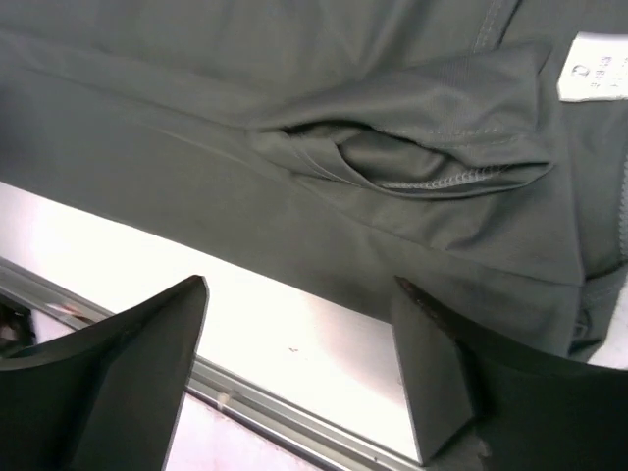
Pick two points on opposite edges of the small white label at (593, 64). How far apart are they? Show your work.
True span ≈ 2.7 cm
Endpoints: (593, 33), (593, 100)
Span in pixels = 100 − 33 = 67 px
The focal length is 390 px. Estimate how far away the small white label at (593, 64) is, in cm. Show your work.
Depth = focal length × true span / span in pixels = 390 × 2.7 / 67 = 15.7 cm
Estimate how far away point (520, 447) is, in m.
0.06
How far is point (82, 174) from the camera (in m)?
0.33
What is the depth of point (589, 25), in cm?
15.7
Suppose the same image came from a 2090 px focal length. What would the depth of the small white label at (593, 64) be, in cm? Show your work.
Depth = focal length × true span / span in pixels = 2090 × 2.7 / 67 = 84.2 cm
